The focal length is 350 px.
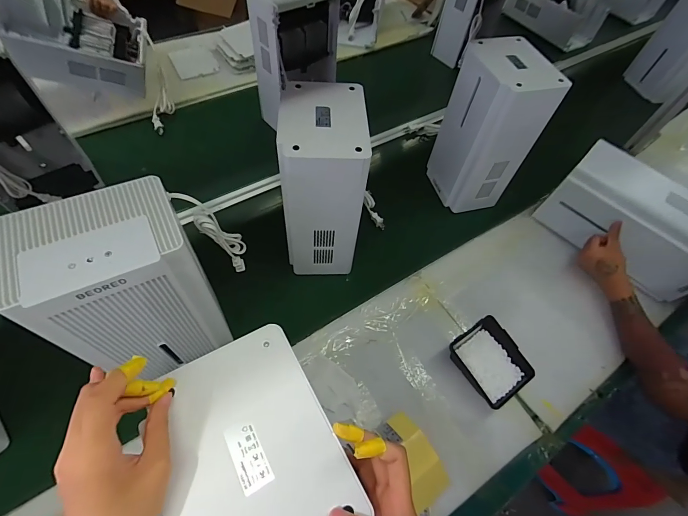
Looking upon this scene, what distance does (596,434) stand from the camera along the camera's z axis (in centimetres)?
89.9

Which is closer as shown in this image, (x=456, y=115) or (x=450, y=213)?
(x=456, y=115)

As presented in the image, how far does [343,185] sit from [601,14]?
5.317 ft

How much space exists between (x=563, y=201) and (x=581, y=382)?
40.7 cm

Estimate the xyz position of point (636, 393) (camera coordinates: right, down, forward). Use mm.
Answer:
(630, 291, 747)

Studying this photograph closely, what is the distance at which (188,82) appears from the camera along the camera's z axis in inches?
44.85

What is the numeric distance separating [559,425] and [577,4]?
1.644 m

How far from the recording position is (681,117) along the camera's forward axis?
1.379 metres

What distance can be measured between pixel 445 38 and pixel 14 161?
4.493 feet

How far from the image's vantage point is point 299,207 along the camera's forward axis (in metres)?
0.613

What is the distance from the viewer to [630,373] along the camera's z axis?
0.729 m

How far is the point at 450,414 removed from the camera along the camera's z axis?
64.7 cm

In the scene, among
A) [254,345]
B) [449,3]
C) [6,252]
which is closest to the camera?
[254,345]

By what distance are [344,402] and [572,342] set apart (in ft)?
1.777

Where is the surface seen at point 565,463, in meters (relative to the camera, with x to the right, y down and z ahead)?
(0.671, 0.623, 1.051)

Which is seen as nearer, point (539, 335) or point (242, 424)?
point (242, 424)

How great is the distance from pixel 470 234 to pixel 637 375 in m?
0.464

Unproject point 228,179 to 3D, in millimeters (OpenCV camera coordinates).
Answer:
(-305, -207, 916)

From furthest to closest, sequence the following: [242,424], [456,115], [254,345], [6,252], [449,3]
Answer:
1. [449,3]
2. [456,115]
3. [6,252]
4. [254,345]
5. [242,424]

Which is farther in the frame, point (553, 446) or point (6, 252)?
point (553, 446)

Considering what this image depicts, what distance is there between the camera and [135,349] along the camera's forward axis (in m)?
0.518

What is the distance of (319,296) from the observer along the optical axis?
924 millimetres

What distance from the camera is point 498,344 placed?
0.697m
